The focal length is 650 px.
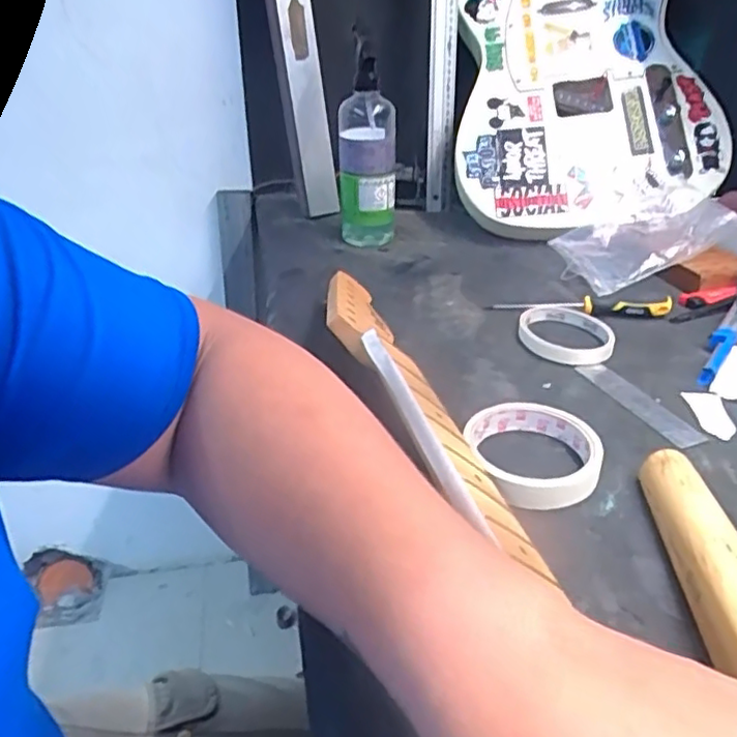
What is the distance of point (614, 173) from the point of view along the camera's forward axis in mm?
768

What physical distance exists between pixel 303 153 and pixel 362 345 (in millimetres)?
478

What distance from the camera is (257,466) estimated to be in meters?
0.29

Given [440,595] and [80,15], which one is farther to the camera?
[80,15]

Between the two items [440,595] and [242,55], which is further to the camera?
[242,55]

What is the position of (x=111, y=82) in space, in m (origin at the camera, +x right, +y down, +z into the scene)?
(-0.347, -0.386, 0.874)

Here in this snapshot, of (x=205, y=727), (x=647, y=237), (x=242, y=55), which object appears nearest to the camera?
(x=205, y=727)

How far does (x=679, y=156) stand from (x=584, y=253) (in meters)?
0.19

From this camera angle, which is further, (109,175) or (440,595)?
(109,175)

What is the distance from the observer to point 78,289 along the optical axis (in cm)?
30.6

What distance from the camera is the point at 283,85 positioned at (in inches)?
33.05

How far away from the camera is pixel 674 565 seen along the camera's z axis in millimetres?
342

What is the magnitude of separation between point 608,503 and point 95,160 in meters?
0.83

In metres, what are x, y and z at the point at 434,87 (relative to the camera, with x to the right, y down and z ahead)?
(0.088, -0.374, 0.864)

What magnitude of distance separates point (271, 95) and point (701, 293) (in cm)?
59.1

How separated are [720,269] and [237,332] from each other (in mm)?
524

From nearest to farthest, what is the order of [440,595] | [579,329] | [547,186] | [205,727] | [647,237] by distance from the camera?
1. [440,595]
2. [205,727]
3. [579,329]
4. [647,237]
5. [547,186]

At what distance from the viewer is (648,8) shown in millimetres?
765

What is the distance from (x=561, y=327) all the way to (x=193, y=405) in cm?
39.1

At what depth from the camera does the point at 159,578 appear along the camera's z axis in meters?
1.32

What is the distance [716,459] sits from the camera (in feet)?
1.45

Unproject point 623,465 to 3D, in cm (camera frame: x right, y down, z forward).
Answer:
(17.2, 6.5, 43.7)

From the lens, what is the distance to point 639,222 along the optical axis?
705mm
